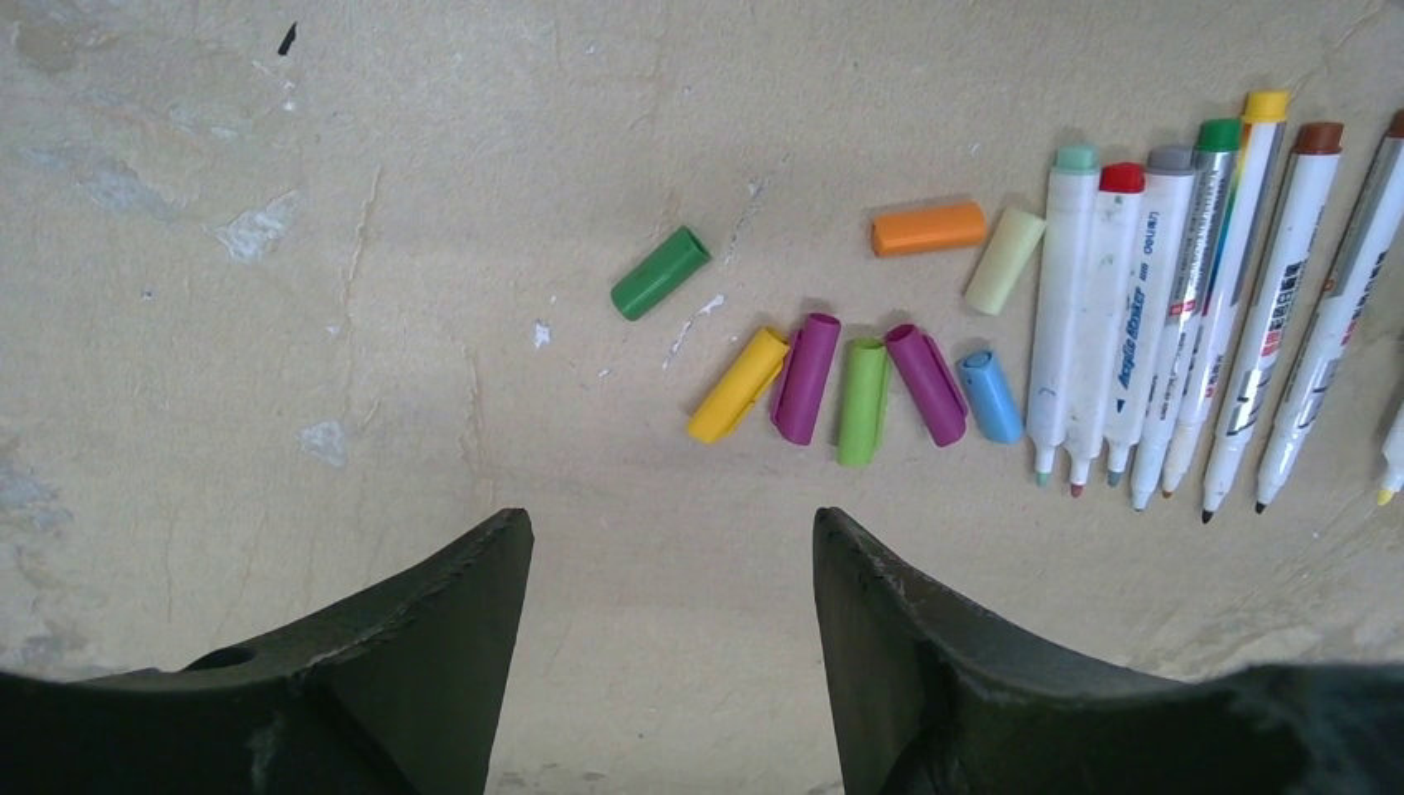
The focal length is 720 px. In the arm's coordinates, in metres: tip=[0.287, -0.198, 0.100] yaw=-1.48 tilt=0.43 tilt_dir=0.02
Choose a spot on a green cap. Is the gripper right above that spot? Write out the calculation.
Green cap: pixel (679, 255)
Going straight down, the gripper lands at: (678, 368)
Gap right in the picture ≈ 0.001 m
Gap up in the picture ≈ 0.039 m
Picture right, in the arm's axes = (cos(yaw), sin(yaw)) = (cos(-1.48), sin(-1.48)) = (0.091, -0.996)
Picture up, in the arm's axes = (-sin(yaw), cos(yaw)) = (0.996, 0.091)
Move = gap right * picture right + gap up * picture up = 0.001 * (0.091, -0.996) + 0.039 * (0.996, 0.091) = (0.039, 0.003) m
Goal = tip + move = (0.287, -0.198) + (0.039, 0.003) = (0.326, -0.195) m
Distance to move = sqrt(0.039^2 + 0.003^2) = 0.039 m
Lined up (within 0.02 m)? 0.039 >= 0.02, so no
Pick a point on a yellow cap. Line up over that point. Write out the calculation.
Yellow cap: pixel (1265, 108)
Going straight down, the gripper lands at: (678, 368)
Gap right in the picture ≈ 0.159 m
Gap up in the picture ≈ 0.080 m
Picture right, in the arm's axes = (cos(yaw), sin(yaw)) = (cos(-1.48), sin(-1.48)) = (0.091, -0.996)
Picture up, in the arm's axes = (-sin(yaw), cos(yaw)) = (0.996, 0.091)
Move = gap right * picture right + gap up * picture up = 0.159 * (0.091, -0.996) + 0.080 * (0.996, 0.091) = (0.094, -0.151) m
Goal = tip + move = (0.287, -0.198) + (0.094, -0.151) = (0.381, -0.349) m
Distance to move = sqrt(0.094^2 + (-0.151)^2) = 0.178 m
Lined up before moving (within 0.02 m)? 0.178 >= 0.02, so no
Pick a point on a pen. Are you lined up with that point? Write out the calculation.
Pen: pixel (1318, 136)
Going straight down, the gripper lands at: (678, 368)
Gap right in the picture ≈ 0.177 m
Gap up in the picture ≈ 0.073 m
Picture right, in the arm's axes = (cos(yaw), sin(yaw)) = (cos(-1.48), sin(-1.48)) = (0.091, -0.996)
Picture up, in the arm's axes = (-sin(yaw), cos(yaw)) = (0.996, 0.091)
Move = gap right * picture right + gap up * picture up = 0.177 * (0.091, -0.996) + 0.073 * (0.996, 0.091) = (0.089, -0.170) m
Goal = tip + move = (0.287, -0.198) + (0.089, -0.170) = (0.376, -0.368) m
Distance to move = sqrt(0.089^2 + (-0.170)^2) = 0.192 m
Lined up (within 0.02 m)? 0.192 >= 0.02, so no
